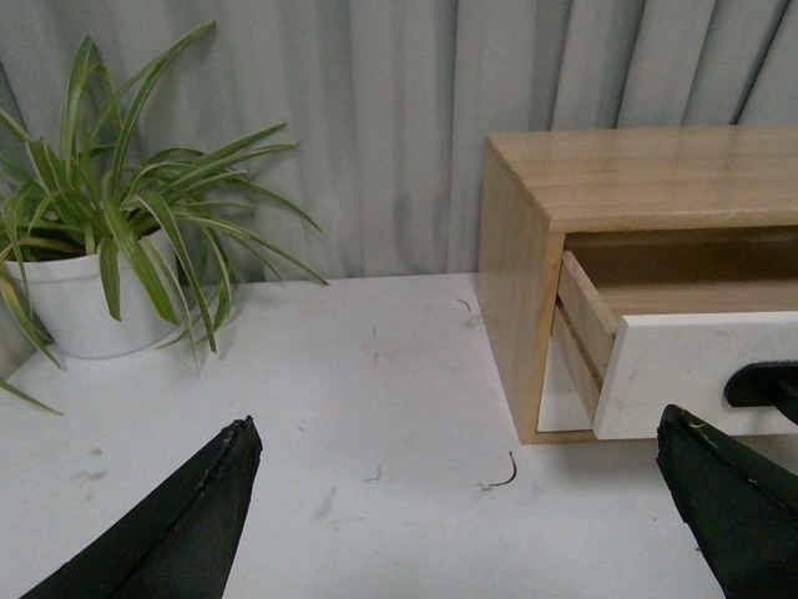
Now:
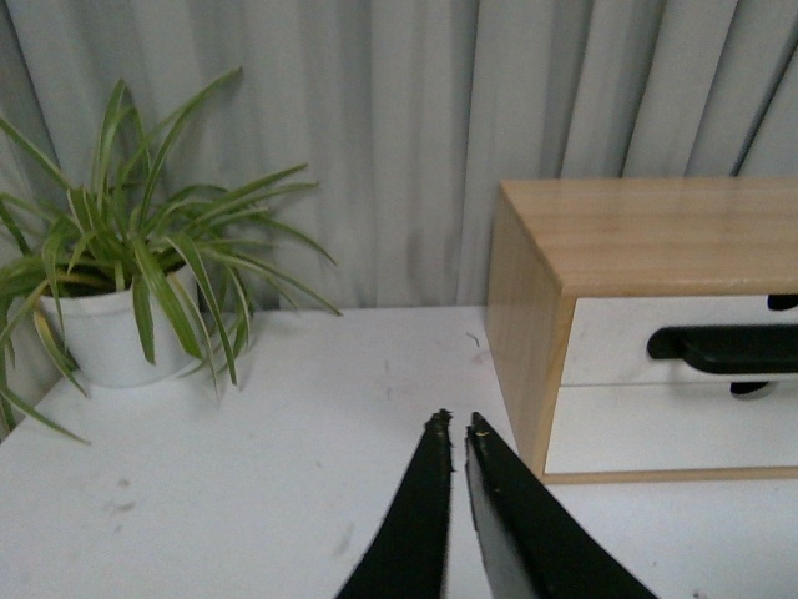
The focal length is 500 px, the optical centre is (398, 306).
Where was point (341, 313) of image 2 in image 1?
[327, 283]
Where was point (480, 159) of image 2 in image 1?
[467, 114]
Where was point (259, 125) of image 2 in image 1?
[235, 82]
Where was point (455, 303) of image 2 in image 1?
[446, 271]
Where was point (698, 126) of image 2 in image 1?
[694, 74]
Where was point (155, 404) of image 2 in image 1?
[132, 375]
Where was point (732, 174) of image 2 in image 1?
[731, 122]
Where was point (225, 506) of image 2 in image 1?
hidden
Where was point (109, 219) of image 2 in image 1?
[78, 183]
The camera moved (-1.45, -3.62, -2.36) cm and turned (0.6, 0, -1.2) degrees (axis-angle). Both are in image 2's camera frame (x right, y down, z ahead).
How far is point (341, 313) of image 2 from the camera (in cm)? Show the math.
In image 1: (327, 283)
Lens distortion: small
With the camera's turn undone = (327, 283) rotated by (-0.6, 0, 1.2) degrees = (327, 287)
Disparity in y = 287 − 313 = -26 px
Pixels from centre = 287 − 306 = -19 px
Depth = (focal length × move down − pixels from centre × move ahead) ÷ disparity = (500 × (-3.62) − (-19) × (-2.36)) ÷ (-26) = (-1810 − 44.84) ÷ (-26) = -1854.84 ÷ (-26) = 71.3 cm
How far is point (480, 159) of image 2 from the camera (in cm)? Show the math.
In image 1: (467, 114)
Lens distortion: small
With the camera's turn undone = (467, 114) rotated by (-0.6, 0, 1.2) degrees = (471, 121)
Disparity in y = 121 − 159 = -38 px
Pixels from centre = 121 − 306 = -185 px
Depth = (focal length × move down − pixels from centre × move ahead) ÷ disparity = (500 × (-3.62) − (-185) × (-2.36)) ÷ (-38) = (-1810 − 436.6) ÷ (-38) = -2246.6 ÷ (-38) = 59.1 cm
